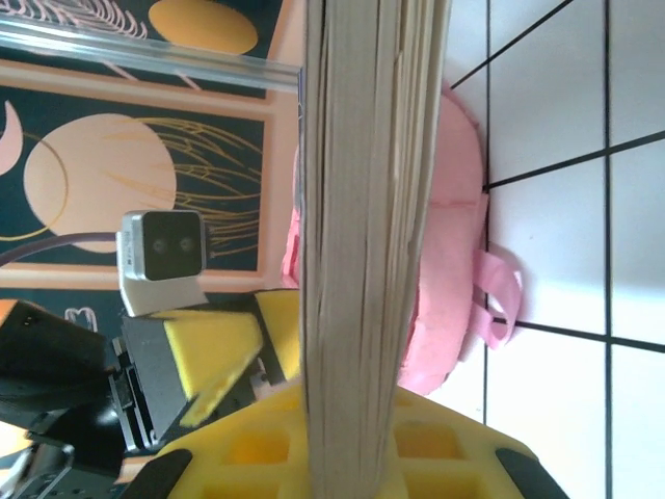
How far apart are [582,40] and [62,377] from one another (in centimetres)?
36.7

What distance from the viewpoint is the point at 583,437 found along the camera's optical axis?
0.735 feet

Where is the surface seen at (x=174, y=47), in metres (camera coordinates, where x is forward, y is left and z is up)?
(0.754, 0.293, 0.383)

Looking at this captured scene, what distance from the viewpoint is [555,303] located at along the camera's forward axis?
0.811ft

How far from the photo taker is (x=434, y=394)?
37.1cm

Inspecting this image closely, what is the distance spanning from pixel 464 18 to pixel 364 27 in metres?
0.375

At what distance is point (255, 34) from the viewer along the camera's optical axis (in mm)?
727

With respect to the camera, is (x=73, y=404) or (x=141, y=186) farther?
(x=141, y=186)

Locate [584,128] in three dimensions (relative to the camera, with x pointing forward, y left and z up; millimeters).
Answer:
(233, -145, 72)

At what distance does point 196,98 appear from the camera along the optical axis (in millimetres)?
799

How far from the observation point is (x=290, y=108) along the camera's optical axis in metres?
0.853

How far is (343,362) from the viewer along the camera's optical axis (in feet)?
0.160

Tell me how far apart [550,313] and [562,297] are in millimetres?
13

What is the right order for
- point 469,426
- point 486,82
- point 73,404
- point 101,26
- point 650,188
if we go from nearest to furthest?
1. point 469,426
2. point 650,188
3. point 73,404
4. point 486,82
5. point 101,26

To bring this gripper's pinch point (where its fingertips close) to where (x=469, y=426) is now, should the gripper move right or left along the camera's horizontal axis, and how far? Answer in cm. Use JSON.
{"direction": "right", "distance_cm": 2.1}

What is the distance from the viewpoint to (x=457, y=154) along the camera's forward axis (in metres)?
0.317

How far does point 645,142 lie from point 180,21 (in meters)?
0.720

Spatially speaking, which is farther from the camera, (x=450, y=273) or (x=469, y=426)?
(x=450, y=273)

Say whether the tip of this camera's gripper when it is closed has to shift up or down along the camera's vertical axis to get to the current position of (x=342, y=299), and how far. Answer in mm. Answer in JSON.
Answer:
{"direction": "up", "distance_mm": 29}

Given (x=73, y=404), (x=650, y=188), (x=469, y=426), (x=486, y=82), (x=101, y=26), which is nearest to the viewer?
(x=469, y=426)

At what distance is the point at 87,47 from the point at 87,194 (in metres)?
0.260

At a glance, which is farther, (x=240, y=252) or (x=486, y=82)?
(x=240, y=252)

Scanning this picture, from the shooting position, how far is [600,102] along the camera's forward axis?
224 millimetres

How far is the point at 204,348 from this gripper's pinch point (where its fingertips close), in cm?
9.9

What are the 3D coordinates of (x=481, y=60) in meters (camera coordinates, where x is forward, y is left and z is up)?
(0.327, -0.120, 0.155)

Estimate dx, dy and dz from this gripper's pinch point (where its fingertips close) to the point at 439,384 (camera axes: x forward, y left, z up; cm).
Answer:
(26.2, -9.1, -7.8)

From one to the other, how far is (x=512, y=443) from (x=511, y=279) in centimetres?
23.7
